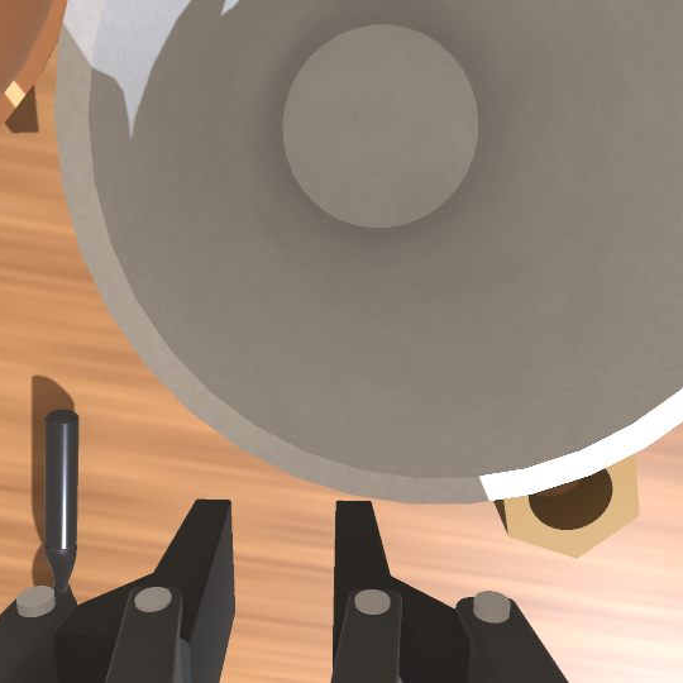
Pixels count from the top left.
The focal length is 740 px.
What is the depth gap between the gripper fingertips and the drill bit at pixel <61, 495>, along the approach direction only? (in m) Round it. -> About 0.06 metres.
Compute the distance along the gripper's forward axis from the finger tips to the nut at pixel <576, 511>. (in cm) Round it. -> About 6 centimetres.
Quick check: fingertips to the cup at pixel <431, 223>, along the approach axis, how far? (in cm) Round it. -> About 5 centimetres.
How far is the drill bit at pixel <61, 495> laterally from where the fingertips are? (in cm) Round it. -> Left 6 centimetres.
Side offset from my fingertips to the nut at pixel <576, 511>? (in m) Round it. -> Right 0.07 metres.
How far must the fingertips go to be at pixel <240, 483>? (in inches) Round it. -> About 3 inches.
